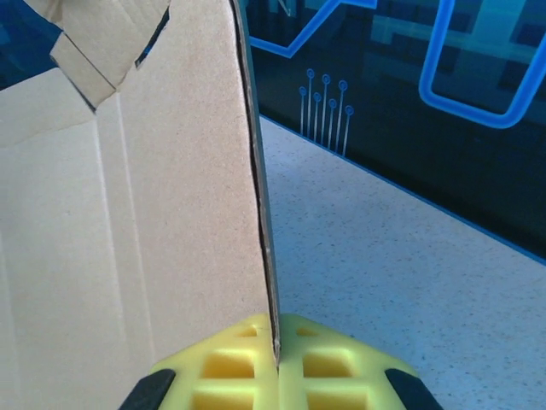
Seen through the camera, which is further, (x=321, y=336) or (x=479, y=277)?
(x=479, y=277)

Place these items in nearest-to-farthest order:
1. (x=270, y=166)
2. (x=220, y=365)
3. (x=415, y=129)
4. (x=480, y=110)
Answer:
(x=220, y=365) < (x=480, y=110) < (x=415, y=129) < (x=270, y=166)

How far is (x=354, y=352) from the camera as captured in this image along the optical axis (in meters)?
0.069

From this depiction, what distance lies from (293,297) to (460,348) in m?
0.195

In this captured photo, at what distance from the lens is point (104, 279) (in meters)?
0.291

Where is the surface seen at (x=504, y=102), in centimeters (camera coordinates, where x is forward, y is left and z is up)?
(39.5, -27.5, 12.6)

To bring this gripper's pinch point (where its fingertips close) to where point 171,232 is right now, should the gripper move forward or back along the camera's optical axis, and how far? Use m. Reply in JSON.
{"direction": "forward", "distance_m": 0.093}

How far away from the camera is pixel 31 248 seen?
0.995 feet

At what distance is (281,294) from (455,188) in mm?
306

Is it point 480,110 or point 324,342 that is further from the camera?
point 480,110

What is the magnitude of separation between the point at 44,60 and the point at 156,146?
1.985 ft

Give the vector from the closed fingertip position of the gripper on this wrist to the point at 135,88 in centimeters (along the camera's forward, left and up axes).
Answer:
(11.5, 8.8, 11.0)

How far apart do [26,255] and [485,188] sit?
0.554 meters

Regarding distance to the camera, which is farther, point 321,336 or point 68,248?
point 68,248

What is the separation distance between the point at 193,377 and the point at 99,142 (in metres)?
0.266

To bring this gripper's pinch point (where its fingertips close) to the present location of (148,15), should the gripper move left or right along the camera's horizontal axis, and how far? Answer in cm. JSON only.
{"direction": "left", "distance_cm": 6.5}

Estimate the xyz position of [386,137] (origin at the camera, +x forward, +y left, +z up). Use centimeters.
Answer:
(54.7, -18.3, 11.7)

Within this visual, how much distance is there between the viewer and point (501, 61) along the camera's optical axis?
37.7cm

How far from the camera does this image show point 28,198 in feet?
0.997

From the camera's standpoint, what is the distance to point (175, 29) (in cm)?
15.1

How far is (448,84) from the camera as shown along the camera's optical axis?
0.432 meters

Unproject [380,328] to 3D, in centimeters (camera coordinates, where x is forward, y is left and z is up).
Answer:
(39.0, -12.4, -14.0)

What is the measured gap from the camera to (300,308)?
41.3 cm

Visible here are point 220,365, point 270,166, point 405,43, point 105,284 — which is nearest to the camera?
point 220,365

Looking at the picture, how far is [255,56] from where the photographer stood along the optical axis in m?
0.687

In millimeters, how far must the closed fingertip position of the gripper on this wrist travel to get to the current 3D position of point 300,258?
377

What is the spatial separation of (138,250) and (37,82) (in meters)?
0.180
